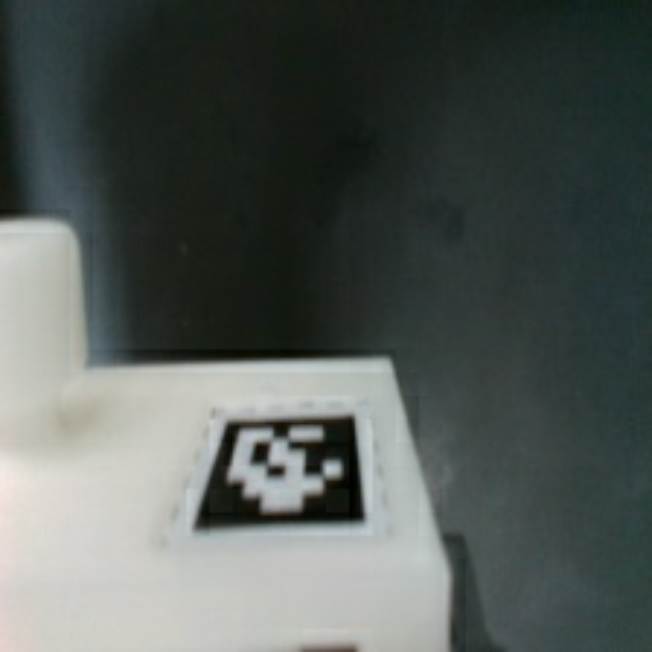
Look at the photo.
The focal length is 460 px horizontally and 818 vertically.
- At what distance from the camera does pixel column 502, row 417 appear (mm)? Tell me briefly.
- It's about 138 mm away.
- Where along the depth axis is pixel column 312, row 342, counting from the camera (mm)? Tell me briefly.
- About 136 mm.
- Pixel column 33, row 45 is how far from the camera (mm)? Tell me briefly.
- I'd estimate 123 mm.
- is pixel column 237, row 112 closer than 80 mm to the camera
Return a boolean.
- false
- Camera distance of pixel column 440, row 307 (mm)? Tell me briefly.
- It's about 133 mm away.
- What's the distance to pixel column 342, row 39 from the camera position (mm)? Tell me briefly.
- Close to 121 mm.
